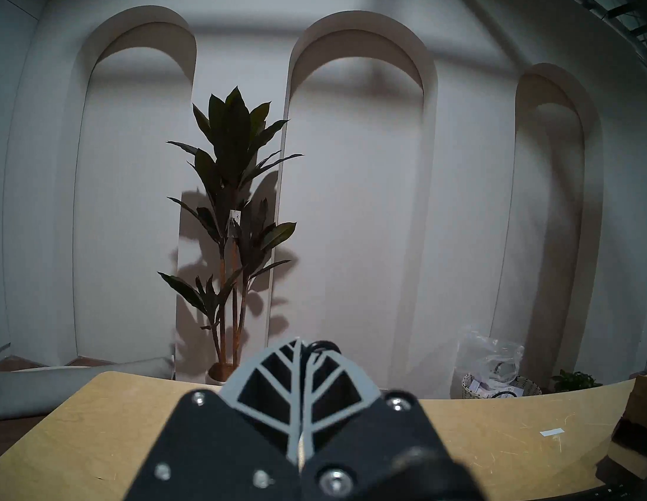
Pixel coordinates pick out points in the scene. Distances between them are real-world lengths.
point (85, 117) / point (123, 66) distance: 0.4 m
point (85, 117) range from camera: 1.5 m
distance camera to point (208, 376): 1.4 m
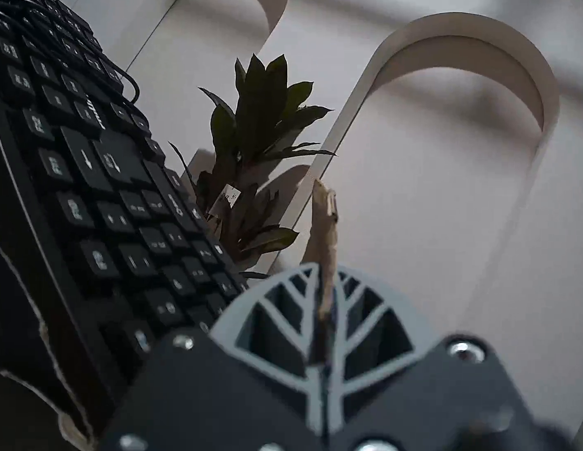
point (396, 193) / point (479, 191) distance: 0.4 m
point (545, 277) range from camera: 1.3 m
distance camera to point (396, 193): 1.7 m
